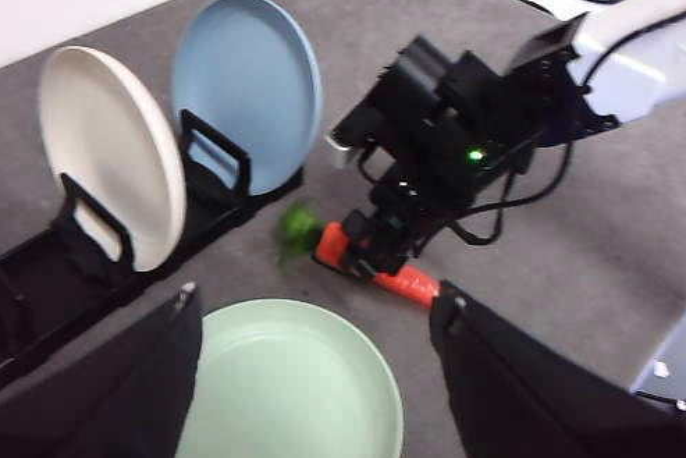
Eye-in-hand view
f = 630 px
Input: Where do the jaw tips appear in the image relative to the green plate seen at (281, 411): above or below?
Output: Above.
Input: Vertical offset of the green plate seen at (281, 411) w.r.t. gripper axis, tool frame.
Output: Down 28.0 centimeters.
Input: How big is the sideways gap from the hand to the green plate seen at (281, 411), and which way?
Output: Left 3.0 centimeters.
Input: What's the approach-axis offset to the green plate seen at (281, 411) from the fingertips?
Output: 29.2 centimeters.
